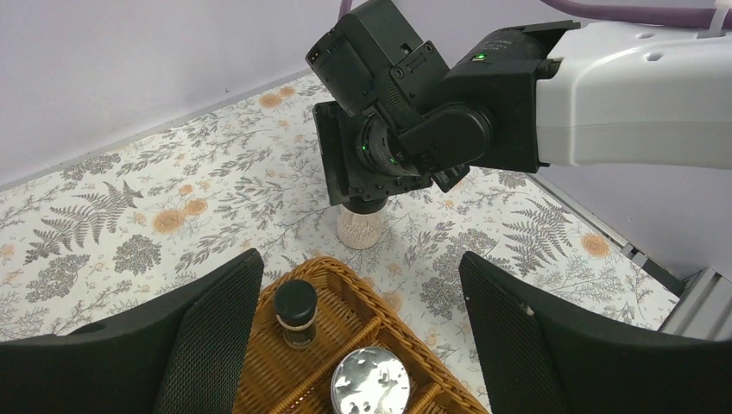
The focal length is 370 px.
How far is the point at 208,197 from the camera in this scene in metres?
0.546

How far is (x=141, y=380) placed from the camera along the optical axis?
6.7 centimetres

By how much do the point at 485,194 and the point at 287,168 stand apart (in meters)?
0.320

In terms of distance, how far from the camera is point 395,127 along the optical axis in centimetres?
24.6

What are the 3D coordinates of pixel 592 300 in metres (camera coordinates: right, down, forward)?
(0.305, 0.122, 0.499)

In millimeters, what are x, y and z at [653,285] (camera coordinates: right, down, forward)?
(405, 106, 520)

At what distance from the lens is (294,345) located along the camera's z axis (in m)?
0.406

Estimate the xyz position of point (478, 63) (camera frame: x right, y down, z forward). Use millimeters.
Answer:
(60, -79, 199)

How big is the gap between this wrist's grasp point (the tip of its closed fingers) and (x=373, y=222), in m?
0.322

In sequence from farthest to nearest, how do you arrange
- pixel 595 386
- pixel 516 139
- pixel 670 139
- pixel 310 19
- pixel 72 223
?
pixel 310 19 > pixel 72 223 > pixel 516 139 > pixel 670 139 > pixel 595 386

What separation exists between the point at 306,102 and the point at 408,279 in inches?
15.39

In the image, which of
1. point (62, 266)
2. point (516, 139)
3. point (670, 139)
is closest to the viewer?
point (670, 139)

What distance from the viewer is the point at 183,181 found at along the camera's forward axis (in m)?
0.561

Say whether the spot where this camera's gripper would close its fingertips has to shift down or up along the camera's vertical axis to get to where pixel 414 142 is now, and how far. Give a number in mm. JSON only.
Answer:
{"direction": "up", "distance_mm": 60}

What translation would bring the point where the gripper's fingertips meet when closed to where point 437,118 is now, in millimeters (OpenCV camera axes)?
(40, -70, 55)

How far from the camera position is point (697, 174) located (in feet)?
1.655

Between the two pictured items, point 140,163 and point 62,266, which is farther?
point 140,163

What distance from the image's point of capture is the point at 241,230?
20.45 inches

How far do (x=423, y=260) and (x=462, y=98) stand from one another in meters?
0.342

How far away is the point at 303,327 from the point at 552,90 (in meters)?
0.294

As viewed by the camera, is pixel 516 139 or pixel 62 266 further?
pixel 62 266

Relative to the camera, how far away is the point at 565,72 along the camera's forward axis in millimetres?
166

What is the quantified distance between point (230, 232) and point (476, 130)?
0.413 meters

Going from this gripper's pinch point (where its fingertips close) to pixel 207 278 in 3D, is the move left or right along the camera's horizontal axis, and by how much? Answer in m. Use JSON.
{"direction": "left", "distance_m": 0.046}

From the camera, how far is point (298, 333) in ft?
1.226

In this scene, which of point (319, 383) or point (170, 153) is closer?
point (319, 383)

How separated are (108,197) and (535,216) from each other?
2.097 feet
